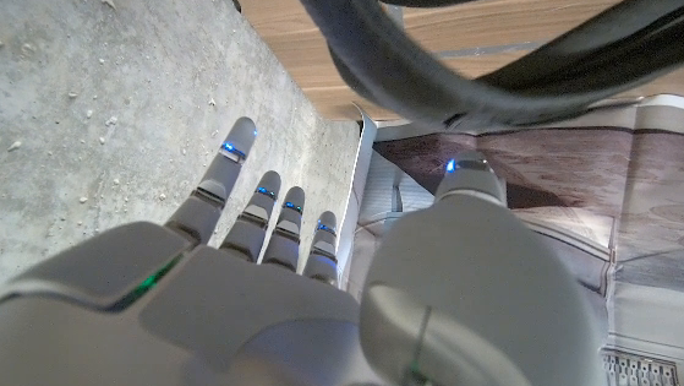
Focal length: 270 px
depth at the spot at pixel (124, 86): 25 cm
depth at the spot at pixel (608, 369): 49 cm
depth at the spot at pixel (623, 134): 52 cm
depth at the spot at pixel (568, 202): 51 cm
depth at the spot at pixel (507, 50): 44 cm
depth at the spot at pixel (262, 156): 50 cm
est. distance the spot at pixel (124, 86) to the spot at pixel (507, 50): 51 cm
